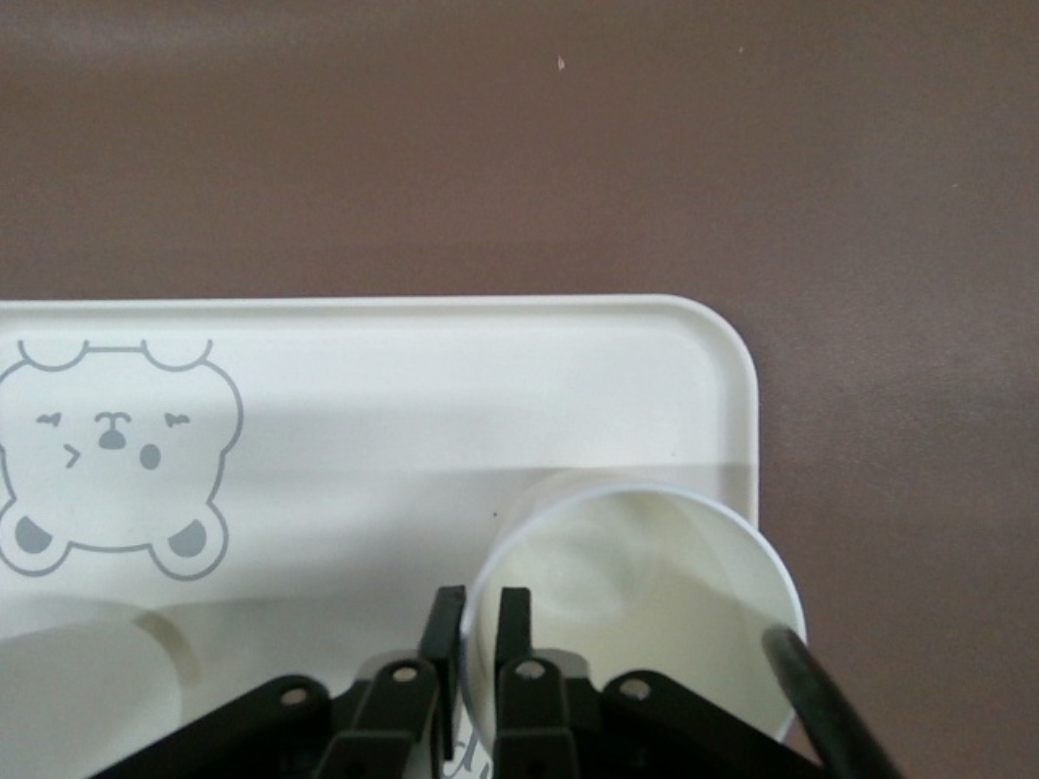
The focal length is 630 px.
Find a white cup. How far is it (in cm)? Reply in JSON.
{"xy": [646, 576], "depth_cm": 20.8}
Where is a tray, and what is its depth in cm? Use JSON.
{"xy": [254, 482], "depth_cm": 22.9}
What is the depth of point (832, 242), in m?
0.222
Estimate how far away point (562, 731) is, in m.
0.093
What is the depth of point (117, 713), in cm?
23.1
